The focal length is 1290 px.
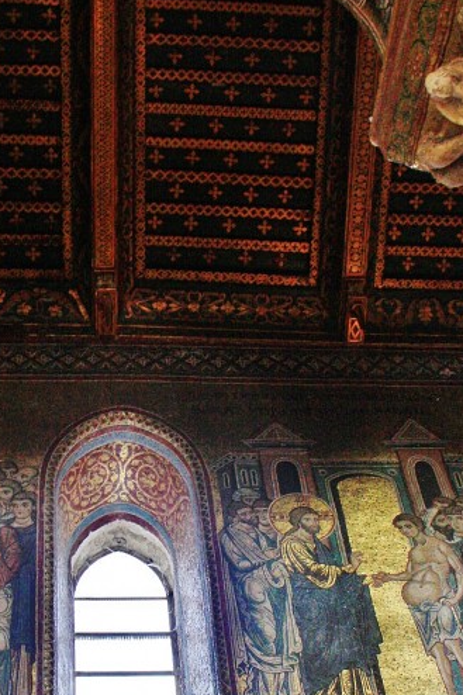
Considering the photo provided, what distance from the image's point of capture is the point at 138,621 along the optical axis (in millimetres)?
8462

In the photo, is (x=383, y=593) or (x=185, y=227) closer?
(x=383, y=593)

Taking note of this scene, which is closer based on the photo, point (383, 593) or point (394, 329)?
point (383, 593)

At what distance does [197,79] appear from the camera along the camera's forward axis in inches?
393

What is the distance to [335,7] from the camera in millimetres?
9891

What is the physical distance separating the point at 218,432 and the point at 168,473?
0.47 meters

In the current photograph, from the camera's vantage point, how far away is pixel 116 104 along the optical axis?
9.83 m

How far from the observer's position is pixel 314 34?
9960mm

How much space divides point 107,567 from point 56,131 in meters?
3.39

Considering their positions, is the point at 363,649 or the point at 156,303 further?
the point at 156,303

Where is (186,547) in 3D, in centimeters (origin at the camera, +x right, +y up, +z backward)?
(-30, -136, -869)

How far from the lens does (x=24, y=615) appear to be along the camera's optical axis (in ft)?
26.0

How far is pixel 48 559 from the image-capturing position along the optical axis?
326 inches

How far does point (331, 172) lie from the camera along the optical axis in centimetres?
1036

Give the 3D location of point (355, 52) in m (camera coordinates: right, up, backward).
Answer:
(0.91, 2.18, -9.97)

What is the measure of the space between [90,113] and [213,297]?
68.0 inches

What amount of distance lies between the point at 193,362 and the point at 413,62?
3.74 metres

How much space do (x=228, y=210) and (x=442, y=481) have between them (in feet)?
9.27

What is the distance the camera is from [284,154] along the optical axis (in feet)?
33.8

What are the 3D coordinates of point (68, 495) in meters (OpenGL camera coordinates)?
(-1.15, -1.05, -9.03)

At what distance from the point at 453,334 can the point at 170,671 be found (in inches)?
151
